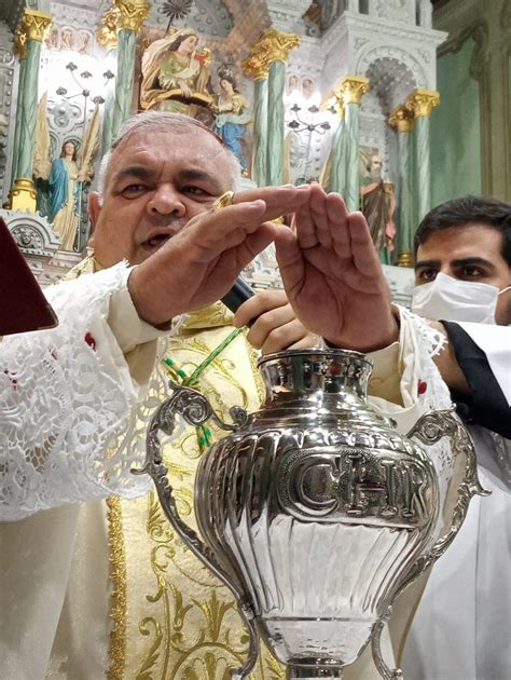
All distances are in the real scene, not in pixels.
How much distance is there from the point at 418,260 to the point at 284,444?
84.7 inches

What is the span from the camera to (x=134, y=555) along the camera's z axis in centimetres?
175

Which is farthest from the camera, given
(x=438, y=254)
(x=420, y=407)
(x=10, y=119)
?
(x=10, y=119)

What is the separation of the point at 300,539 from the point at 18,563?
603mm

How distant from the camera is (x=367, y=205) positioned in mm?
9305

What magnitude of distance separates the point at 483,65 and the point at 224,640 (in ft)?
30.9

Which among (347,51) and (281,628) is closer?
(281,628)

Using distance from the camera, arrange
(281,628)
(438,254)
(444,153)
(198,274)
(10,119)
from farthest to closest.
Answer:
(444,153), (10,119), (438,254), (198,274), (281,628)

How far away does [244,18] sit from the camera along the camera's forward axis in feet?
30.9

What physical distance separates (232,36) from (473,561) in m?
7.84

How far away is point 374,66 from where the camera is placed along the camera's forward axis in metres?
9.64

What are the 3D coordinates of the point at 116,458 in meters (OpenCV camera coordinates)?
(-0.18, 0.16, 1.35)

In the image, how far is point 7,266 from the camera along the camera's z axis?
96 centimetres

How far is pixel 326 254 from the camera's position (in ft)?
4.75

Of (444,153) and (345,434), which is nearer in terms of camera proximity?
(345,434)

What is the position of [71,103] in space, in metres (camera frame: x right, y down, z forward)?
(-1.58, -2.04, 8.71)

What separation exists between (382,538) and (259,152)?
7.94 meters

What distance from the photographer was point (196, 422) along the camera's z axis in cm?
115

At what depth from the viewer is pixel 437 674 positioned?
7.54 feet

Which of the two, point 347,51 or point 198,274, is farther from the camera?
point 347,51

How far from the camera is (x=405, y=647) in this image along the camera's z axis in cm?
233

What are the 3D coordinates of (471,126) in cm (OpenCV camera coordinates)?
(219, -216, 1024)

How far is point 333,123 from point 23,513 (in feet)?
27.5
